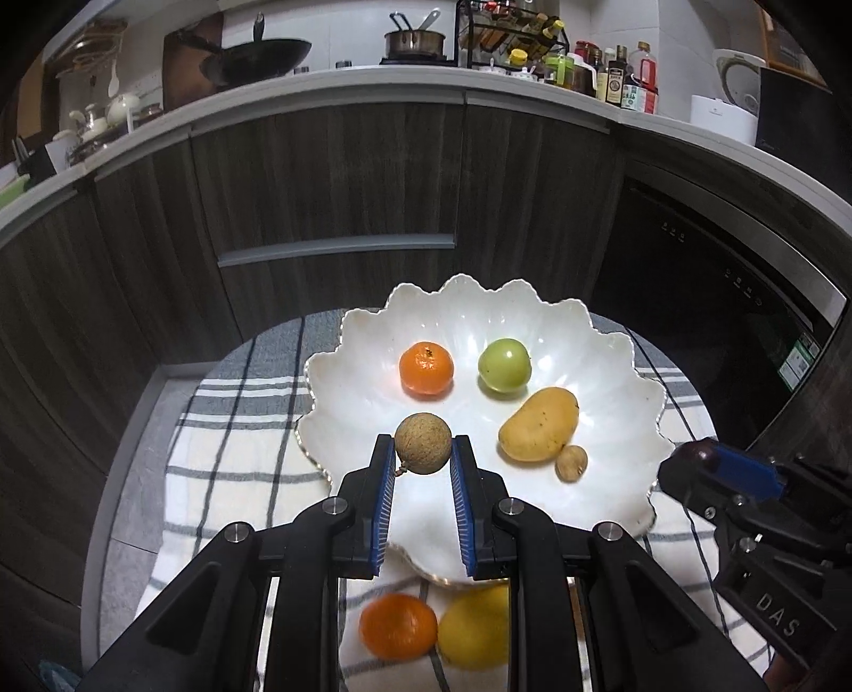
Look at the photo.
Q1. Advising a photographer using on-camera flash on two matching objects: which risks being underexposed, the green fruit located at 504,363 or the lemon located at 474,623?
a. the green fruit
b. the lemon
A1. a

Q2. Would the green fruit located at 504,363 need a longer hook than the lemon located at 474,623 to pull it in to the camera?
a. yes
b. no
A2. a

